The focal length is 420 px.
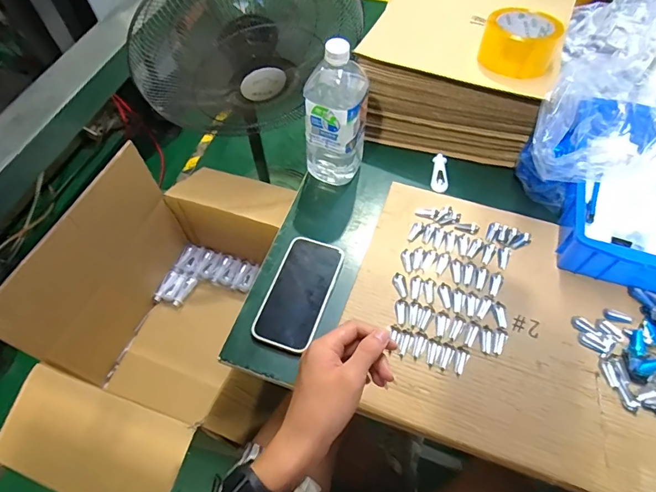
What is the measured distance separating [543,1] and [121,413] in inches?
38.40

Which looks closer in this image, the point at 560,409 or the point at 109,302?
the point at 560,409

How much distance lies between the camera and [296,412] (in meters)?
0.367

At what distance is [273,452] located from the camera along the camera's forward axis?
1.170 feet

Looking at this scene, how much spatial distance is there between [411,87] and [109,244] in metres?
0.603

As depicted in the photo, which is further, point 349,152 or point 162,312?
point 162,312

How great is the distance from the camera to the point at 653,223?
2.049 ft

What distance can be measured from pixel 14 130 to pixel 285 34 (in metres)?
0.805

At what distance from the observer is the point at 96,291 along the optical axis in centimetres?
78.7

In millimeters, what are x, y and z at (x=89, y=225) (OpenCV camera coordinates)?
(-413, -35, 734)

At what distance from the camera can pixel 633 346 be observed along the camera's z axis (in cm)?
53.6

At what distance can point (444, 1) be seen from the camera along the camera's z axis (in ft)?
2.383

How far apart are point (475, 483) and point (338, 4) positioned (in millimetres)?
922

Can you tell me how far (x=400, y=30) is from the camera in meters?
0.683

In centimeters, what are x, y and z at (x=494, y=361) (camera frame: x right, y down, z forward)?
(21.1, 14.7, 53.6)

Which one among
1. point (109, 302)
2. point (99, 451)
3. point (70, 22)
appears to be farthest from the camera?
point (70, 22)

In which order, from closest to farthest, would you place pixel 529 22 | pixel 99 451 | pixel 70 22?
1. pixel 529 22
2. pixel 99 451
3. pixel 70 22

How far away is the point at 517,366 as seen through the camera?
0.533 m

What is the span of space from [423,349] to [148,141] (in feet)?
5.222

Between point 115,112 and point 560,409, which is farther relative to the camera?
point 115,112

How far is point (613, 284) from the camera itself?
0.591 meters

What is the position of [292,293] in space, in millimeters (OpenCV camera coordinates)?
(-50, 67, 598)

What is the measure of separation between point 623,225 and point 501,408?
341 mm
